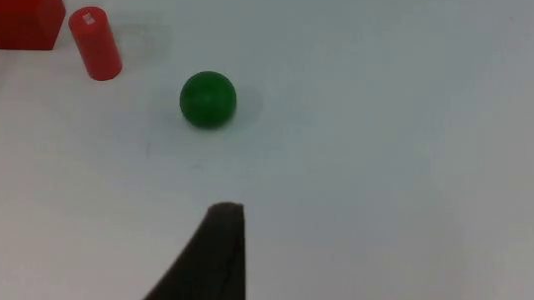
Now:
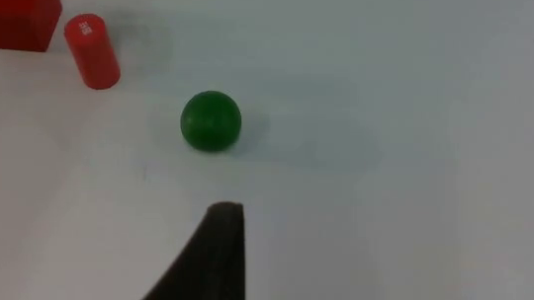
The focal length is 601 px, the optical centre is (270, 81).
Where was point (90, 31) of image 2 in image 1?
[93, 21]
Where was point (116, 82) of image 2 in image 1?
[118, 73]
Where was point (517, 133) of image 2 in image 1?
[497, 100]
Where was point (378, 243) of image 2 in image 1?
[370, 202]
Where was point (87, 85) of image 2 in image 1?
[91, 76]
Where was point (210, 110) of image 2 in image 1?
[207, 86]
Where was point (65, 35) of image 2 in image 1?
[70, 26]
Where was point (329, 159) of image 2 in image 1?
[321, 131]
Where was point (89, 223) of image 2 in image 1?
[97, 197]
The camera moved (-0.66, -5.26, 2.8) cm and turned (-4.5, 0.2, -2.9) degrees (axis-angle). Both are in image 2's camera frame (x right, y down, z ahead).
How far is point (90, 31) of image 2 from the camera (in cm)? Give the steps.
Same point in image 1: (93, 21)
Lens distortion: small
With the camera's turn undone = (93, 21) rotated by (4.5, -0.2, 2.9) degrees = (93, -36)
Disparity in y = -36 - 31 = -67 px
Pixels from centre = -36 - 81 = -117 px
Depth = (focal length * move down - pixels from centre * move ahead) / disparity = (601 * (-5.26) - (-117) * 2.8) / (-67) = (-3161.26 - (-327.6)) / (-67) = -2833.66 / (-67) = 42.3 cm
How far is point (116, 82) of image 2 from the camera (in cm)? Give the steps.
Same point in image 1: (118, 73)
Lens distortion: small
With the camera's turn undone = (118, 73) rotated by (4.5, -0.2, 2.9) degrees = (117, 18)
Disparity in y = 18 - 82 = -64 px
Pixels from centre = 18 - 81 = -63 px
Depth = (focal length * move down - pixels from centre * move ahead) / disparity = (601 * (-5.26) - (-63) * 2.8) / (-64) = (-3161.26 - (-176.4)) / (-64) = -2984.86 / (-64) = 46.6 cm
